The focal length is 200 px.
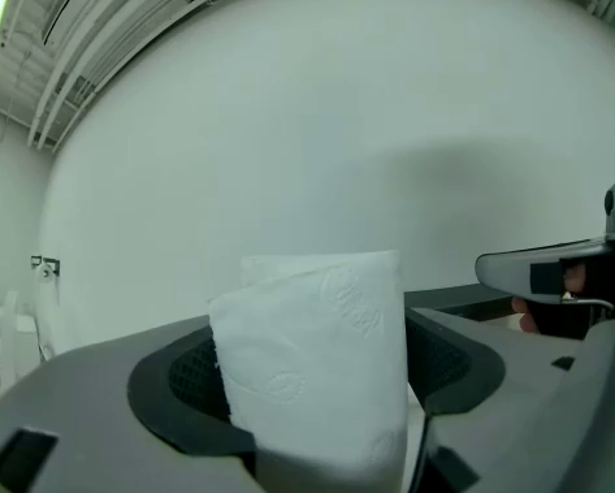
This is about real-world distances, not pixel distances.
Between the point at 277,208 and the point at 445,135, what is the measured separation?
1.035 ft

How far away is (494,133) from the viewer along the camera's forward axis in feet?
0.737

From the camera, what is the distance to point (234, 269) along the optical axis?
0.342 metres

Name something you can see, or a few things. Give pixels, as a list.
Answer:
- toilet paper roll (316, 386)

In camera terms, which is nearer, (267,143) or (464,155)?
(464,155)

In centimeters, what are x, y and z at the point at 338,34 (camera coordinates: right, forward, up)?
(7.3, 33.7, 55.4)

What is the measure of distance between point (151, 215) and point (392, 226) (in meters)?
0.556

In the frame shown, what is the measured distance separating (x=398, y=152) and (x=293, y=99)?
0.823 feet

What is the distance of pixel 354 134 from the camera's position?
297 mm

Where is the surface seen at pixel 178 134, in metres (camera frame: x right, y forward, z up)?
(-0.370, 0.448, 0.301)

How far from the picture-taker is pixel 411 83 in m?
0.274

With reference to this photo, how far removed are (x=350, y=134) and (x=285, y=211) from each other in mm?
176

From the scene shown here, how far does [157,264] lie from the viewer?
0.410m

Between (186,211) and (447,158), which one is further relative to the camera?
(186,211)

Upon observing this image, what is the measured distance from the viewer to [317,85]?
332mm

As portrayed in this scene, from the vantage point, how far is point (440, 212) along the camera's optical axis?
0.814 ft

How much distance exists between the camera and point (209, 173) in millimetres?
385
